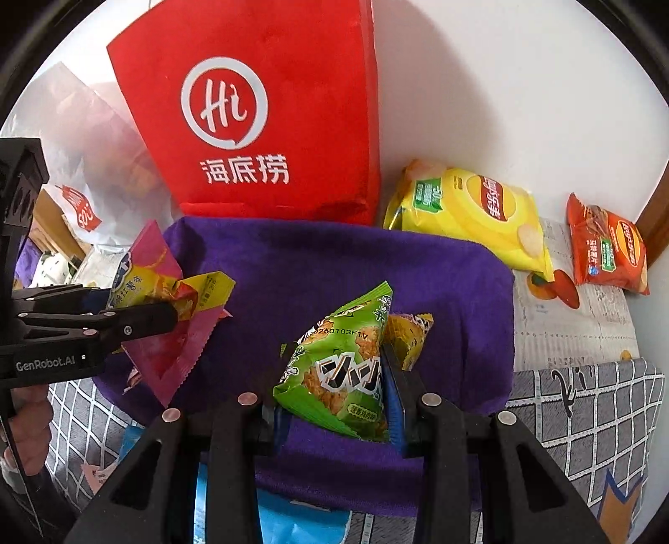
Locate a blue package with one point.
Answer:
(293, 519)

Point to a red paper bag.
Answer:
(268, 113)

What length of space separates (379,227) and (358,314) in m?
0.145

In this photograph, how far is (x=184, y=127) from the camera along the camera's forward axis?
0.536 feet

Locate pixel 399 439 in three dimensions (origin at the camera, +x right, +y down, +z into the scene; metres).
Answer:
(0.018, 0.047, 0.067)

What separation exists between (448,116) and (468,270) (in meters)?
0.166

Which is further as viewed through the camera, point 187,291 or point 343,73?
point 187,291

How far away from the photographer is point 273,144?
0.172 m

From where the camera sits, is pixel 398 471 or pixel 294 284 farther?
pixel 294 284

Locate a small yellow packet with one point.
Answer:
(408,337)

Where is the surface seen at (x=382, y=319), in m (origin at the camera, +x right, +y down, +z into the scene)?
(0.019, 0.015, 0.114)

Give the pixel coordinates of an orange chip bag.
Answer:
(606, 247)

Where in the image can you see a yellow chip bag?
(468, 209)

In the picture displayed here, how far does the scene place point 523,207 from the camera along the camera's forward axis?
0.219 meters

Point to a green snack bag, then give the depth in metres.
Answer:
(343, 368), 0.088 metres

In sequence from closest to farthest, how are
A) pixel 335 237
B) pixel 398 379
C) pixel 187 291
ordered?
pixel 398 379, pixel 187 291, pixel 335 237

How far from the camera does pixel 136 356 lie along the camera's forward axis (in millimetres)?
119

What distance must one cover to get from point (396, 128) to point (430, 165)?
56mm

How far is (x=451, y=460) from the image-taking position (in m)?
0.050

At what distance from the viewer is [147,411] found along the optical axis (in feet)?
0.459

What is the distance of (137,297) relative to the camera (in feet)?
0.383

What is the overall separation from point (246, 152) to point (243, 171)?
0.021 metres

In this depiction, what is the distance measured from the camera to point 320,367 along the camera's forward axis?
0.087 m
